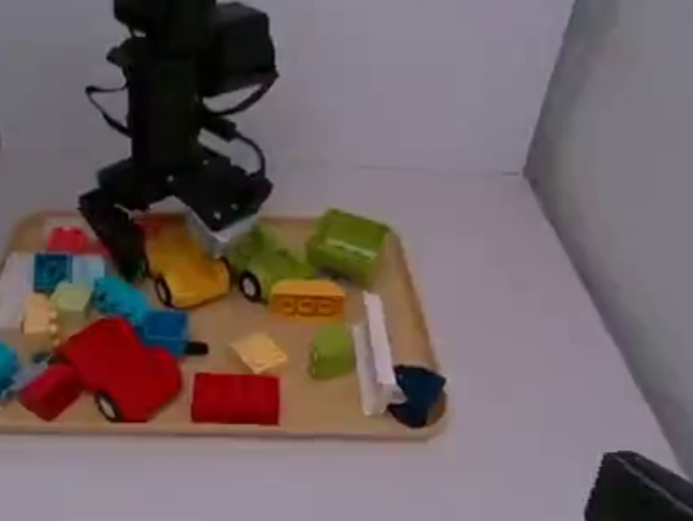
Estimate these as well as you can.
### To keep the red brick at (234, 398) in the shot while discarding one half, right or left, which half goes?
right

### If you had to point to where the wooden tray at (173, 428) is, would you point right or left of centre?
left

